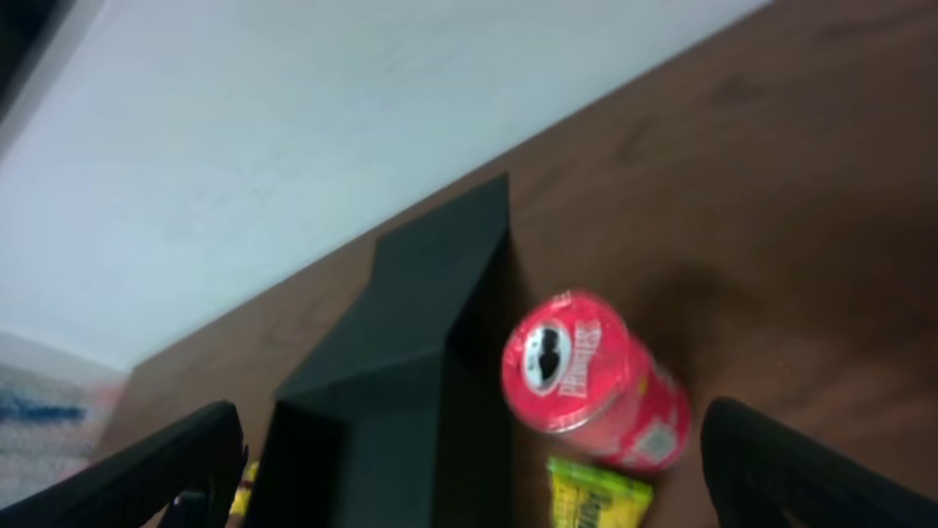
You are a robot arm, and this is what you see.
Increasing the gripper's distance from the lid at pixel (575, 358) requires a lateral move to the left.
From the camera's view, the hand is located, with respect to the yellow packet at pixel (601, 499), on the left.
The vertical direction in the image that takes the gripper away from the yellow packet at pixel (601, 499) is up.
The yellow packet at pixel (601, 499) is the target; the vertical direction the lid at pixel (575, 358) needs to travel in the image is down.
